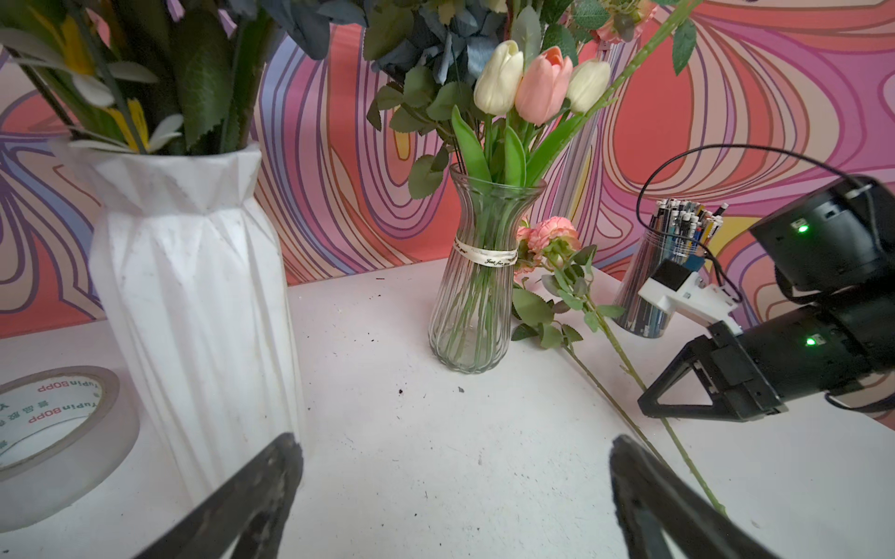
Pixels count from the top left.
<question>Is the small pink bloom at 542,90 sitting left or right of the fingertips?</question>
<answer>right</answer>
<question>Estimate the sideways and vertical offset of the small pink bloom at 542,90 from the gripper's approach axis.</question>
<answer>6.3 cm to the right and 9.7 cm up</answer>
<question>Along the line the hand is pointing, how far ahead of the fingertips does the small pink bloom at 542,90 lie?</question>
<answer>approximately 18.0 cm</answer>
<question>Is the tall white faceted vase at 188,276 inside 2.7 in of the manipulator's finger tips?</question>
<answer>no</answer>
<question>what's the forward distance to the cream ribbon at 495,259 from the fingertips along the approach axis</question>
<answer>approximately 22.9 cm</answer>
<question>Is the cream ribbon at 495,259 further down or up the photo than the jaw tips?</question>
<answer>up</answer>
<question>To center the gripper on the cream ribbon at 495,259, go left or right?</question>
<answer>right</answer>
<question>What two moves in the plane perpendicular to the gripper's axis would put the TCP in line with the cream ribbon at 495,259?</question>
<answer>4.7 cm to the right and 4.2 cm down</answer>
